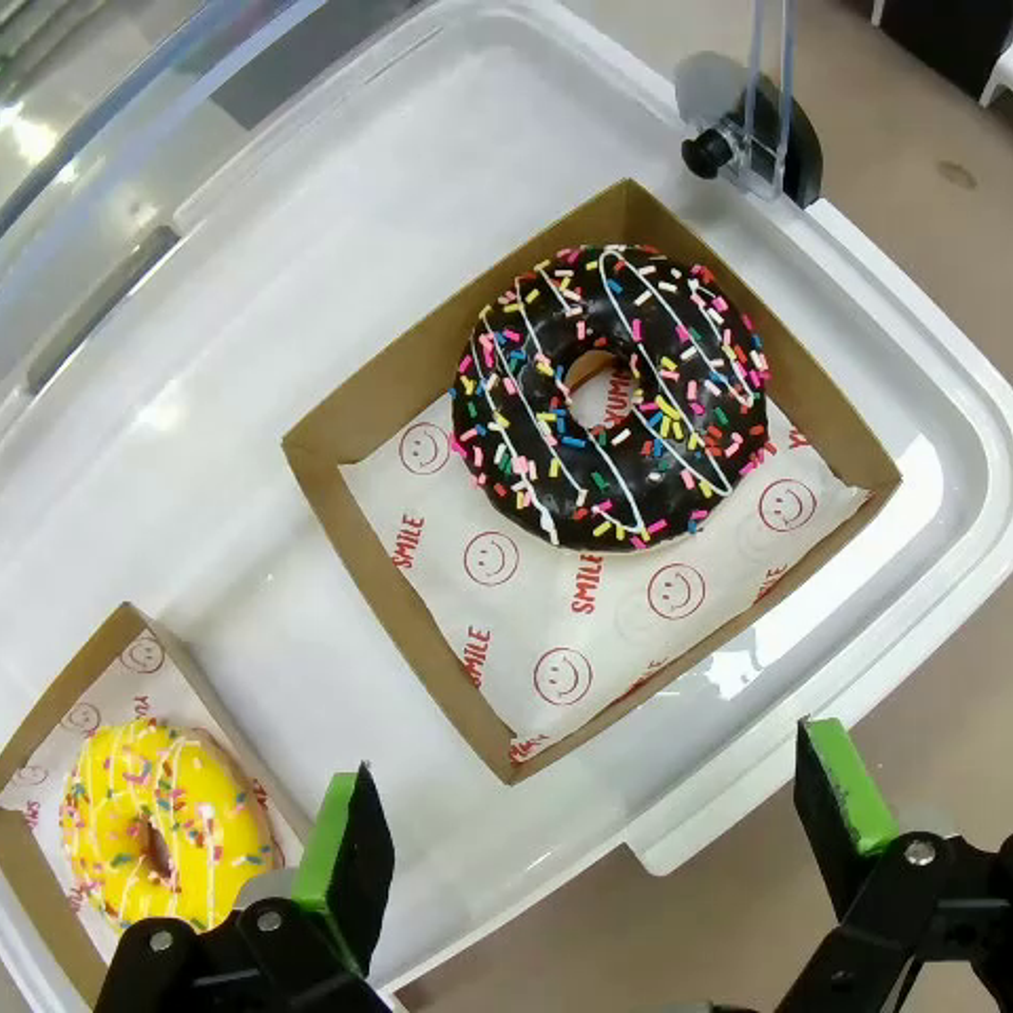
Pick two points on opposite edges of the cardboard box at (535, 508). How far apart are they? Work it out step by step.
Real size ~ 14.8 cm
Edges: (383, 623), (779, 326)
Size in the image = sqrt((779 - 383)**2 + (623 - 326)**2) = 495 px
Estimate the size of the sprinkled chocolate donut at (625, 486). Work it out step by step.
Real size ~ 8.8 cm
Edges: (488, 497), (729, 306)
Size in the image = sqrt((729 - 488)**2 + (497 - 306)**2) = 308 px
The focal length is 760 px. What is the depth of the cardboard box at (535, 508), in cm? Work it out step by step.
Depth = focal length * real size / size in the image = 760 * 14.8 / 495 = 22.7 cm
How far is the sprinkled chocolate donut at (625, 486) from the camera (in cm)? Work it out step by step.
Depth = focal length * real size / size in the image = 760 * 8.8 / 308 = 21.7 cm
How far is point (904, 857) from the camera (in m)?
0.090
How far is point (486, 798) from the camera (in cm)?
23.0
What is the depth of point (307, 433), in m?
0.232
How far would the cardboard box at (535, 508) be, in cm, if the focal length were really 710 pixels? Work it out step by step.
Depth = focal length * real size / size in the image = 710 * 14.8 / 495 = 21.2 cm
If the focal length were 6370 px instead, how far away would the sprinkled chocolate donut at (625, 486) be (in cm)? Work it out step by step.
Depth = focal length * real size / size in the image = 6370 * 8.8 / 308 = 182.0 cm
